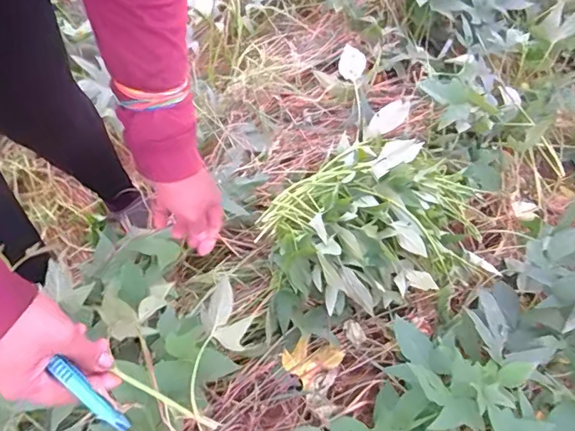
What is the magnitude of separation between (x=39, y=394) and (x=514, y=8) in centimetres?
149.5

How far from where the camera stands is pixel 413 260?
0.803 meters

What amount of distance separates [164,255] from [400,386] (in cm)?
41.9

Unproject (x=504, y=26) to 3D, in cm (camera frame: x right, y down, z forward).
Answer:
(56.4, -49.2, 118.9)

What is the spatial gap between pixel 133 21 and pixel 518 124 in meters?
0.907

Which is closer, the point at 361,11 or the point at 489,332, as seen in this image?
the point at 489,332

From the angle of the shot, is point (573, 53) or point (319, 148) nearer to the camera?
point (319, 148)

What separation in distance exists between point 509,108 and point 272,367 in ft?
2.633

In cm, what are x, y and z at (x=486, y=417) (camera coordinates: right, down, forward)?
(24.7, 25.0, 56.7)

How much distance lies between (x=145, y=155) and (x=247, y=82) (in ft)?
1.754

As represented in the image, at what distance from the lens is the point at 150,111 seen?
1.353ft

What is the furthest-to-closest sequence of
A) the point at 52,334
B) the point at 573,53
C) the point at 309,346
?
the point at 573,53 > the point at 309,346 > the point at 52,334

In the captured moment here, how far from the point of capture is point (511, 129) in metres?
1.053

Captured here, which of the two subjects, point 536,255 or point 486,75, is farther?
point 486,75

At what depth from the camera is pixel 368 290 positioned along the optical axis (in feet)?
2.421

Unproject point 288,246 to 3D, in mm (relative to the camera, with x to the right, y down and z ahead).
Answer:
(2, 50, 744)

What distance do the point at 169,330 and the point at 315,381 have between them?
9.59 inches

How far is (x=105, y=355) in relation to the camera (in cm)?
43.1

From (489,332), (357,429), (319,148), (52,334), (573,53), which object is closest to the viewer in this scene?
(52,334)

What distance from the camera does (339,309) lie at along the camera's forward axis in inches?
30.18

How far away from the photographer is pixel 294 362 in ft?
2.431

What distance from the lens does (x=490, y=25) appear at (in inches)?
46.60

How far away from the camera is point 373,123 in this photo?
0.877 m
